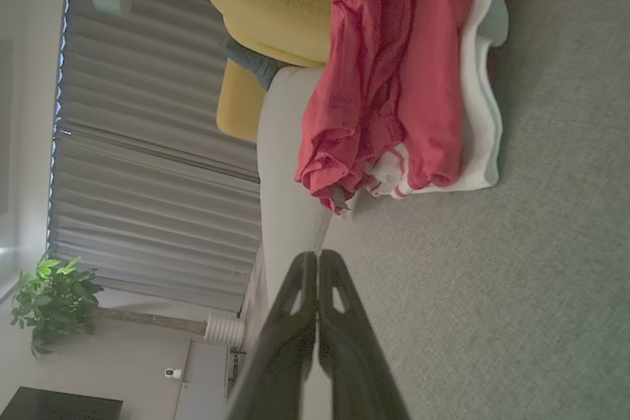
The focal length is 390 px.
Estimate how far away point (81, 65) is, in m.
3.402
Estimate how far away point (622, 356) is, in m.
0.122
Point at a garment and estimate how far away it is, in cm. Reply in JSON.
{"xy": [484, 31], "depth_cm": 18.6}
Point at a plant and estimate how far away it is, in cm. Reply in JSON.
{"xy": [53, 297], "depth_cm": 321.9}
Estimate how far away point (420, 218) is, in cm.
24.1
